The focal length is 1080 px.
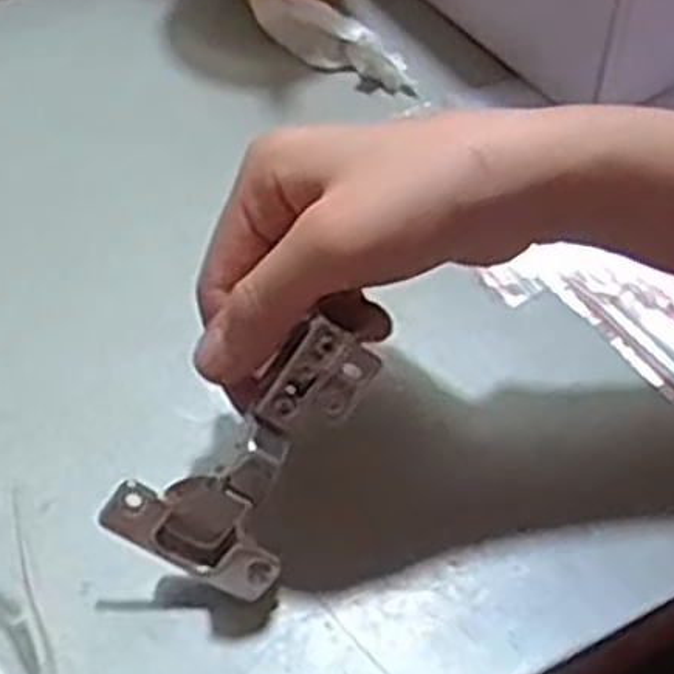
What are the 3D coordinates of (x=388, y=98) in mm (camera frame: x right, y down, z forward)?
(26, -120, 531)

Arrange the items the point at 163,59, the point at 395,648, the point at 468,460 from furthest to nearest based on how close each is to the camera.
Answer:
the point at 163,59, the point at 468,460, the point at 395,648

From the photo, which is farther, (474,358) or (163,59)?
(163,59)

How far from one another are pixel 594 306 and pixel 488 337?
4.8 centimetres

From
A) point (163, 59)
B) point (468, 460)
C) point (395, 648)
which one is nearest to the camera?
point (395, 648)

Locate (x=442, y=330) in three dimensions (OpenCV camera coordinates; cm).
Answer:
(4.3, -0.3, 44.3)

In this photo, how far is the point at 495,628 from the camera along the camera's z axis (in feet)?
1.224

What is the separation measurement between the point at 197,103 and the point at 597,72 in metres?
0.194

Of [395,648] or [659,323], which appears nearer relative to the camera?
[395,648]

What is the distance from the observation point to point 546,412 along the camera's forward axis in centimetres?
42.6

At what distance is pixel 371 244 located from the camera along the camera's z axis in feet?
1.052

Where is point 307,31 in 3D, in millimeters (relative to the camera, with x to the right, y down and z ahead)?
(-15, -156, 539)

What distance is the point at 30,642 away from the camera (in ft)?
1.209

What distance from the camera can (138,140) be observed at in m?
0.513

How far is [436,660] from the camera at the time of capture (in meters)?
0.366

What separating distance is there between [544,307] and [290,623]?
167 mm

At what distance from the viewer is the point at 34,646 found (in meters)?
0.368

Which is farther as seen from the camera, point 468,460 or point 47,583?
point 468,460

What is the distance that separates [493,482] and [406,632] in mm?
76

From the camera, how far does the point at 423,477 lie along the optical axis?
429 mm

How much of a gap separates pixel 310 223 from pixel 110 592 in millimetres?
146

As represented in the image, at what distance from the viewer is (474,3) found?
1.759 ft

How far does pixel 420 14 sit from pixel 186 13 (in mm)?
126
